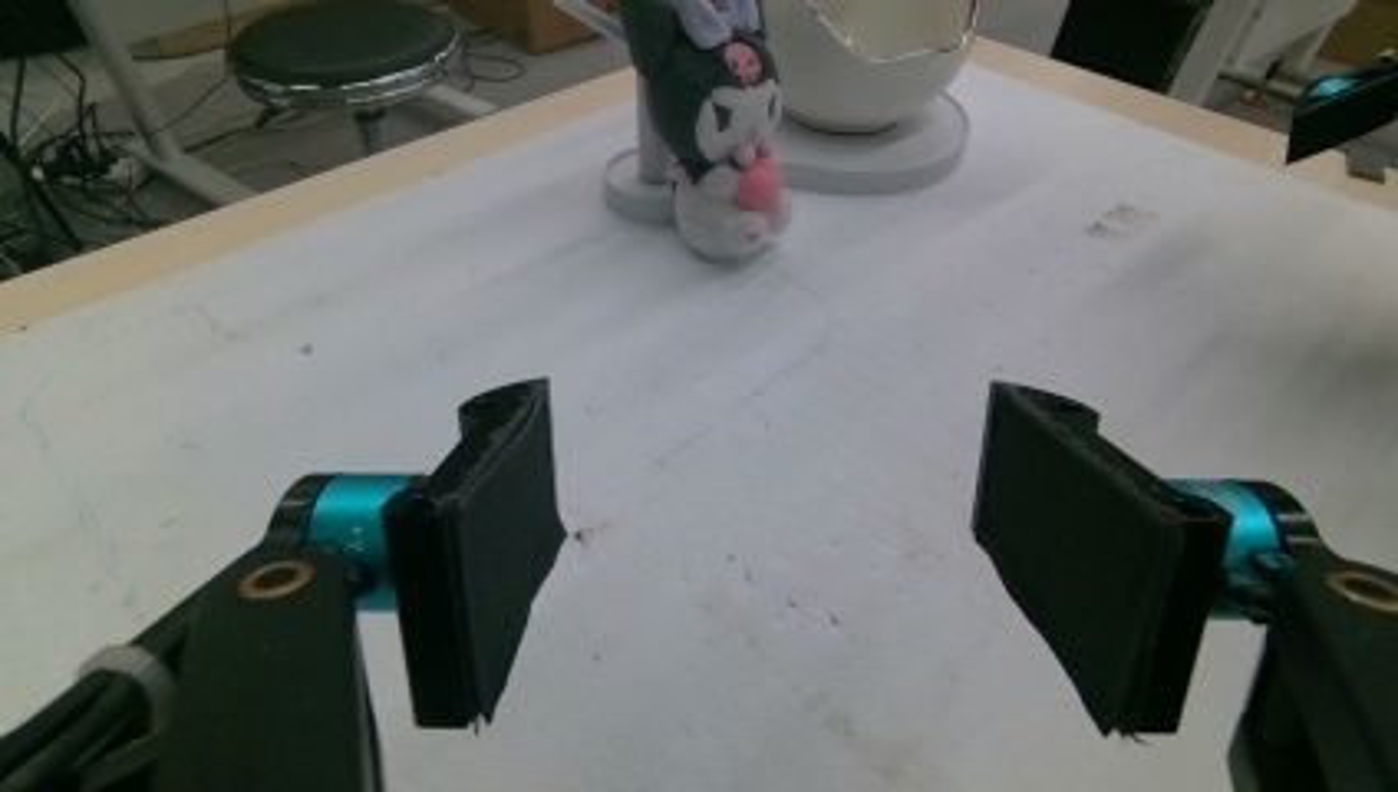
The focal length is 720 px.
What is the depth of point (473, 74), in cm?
194.4
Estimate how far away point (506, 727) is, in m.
0.201
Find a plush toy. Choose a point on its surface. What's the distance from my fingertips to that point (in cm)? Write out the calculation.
Where the fingertips would meet: pixel (760, 443), depth ≈ 11.4 cm
Plush toy: pixel (710, 84), depth ≈ 30.4 cm
Forward = object depth − fingertip depth = 30.4 − 11.4 = 19.0 cm
Right of the fingertips ≈ -0.5 cm
Down from the fingertips ≈ -14.0 cm
Total distance = √(forward² + right² + down²) = √(19.0² + (-0.5)² + (-14.0)²) = 23.6 cm
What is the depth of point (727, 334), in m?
0.320
